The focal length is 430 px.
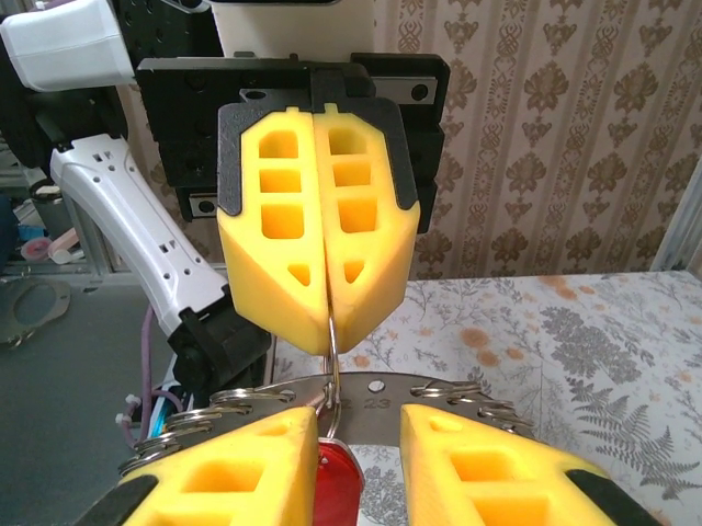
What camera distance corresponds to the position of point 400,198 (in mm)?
110

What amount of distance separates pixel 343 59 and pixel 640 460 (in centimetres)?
49.5

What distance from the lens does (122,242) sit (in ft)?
1.285

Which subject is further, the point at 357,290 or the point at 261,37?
the point at 261,37

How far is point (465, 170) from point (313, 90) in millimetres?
607

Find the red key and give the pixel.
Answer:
[338,482]

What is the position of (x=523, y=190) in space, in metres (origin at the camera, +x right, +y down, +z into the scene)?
(0.287, -0.123, 0.721)

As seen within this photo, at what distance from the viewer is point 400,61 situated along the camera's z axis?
0.149 meters

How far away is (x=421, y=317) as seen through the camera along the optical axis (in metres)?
0.627

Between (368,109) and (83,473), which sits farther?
(83,473)

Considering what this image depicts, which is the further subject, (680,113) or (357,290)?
(680,113)

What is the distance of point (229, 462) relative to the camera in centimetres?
7.0

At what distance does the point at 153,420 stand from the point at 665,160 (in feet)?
2.810

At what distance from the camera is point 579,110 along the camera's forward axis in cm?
65.5

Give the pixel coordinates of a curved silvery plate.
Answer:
[375,400]

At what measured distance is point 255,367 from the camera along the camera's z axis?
0.486 m

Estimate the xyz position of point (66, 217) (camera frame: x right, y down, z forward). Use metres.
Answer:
(-0.502, -0.079, 0.739)

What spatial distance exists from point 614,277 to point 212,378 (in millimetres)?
671

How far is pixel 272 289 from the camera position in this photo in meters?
0.099
